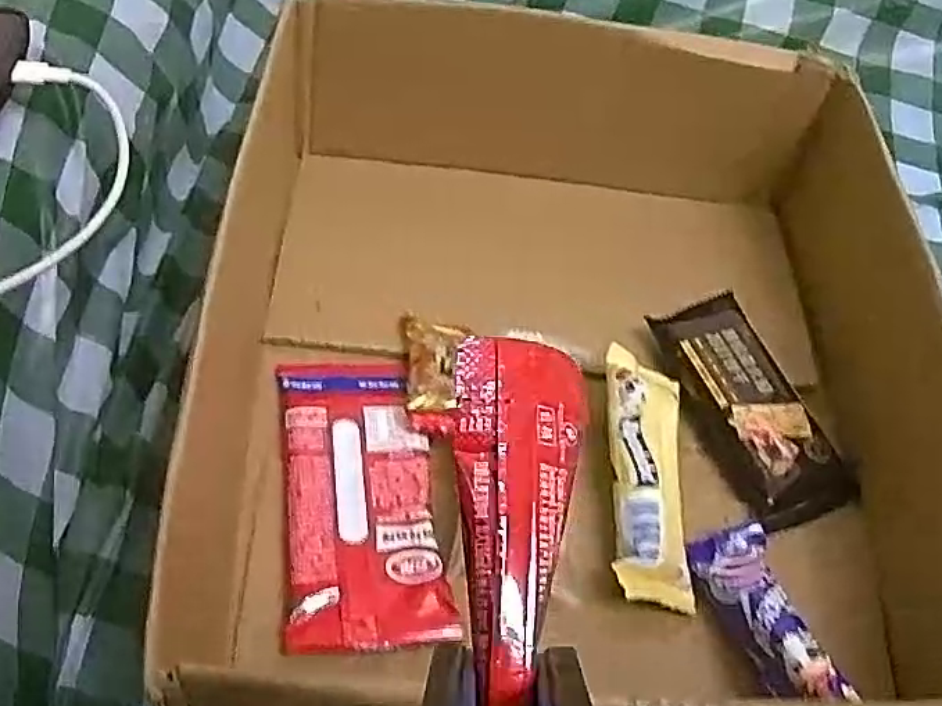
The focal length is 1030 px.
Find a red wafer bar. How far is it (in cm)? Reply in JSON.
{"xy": [358, 505], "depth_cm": 38.8}
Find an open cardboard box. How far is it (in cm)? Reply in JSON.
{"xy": [899, 380], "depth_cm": 40.4}
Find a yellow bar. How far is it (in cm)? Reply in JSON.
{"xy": [648, 498], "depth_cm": 39.2}
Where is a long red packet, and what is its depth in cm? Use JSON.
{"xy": [518, 491], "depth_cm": 14.6}
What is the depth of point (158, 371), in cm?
45.2
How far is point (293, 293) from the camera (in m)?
0.457
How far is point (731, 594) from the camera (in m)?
0.375
